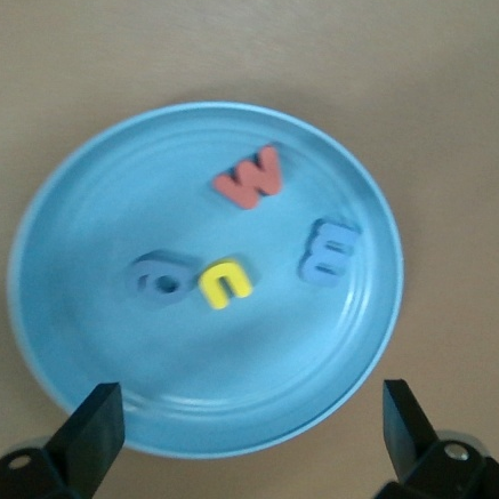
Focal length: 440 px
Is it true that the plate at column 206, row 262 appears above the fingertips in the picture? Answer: yes
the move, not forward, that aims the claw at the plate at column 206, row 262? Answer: left by 31 mm / up by 31 mm
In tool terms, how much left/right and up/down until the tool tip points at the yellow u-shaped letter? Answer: left by 19 mm / up by 27 mm
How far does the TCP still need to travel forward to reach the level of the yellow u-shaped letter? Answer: about 79 mm
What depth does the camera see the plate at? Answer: about 242 mm
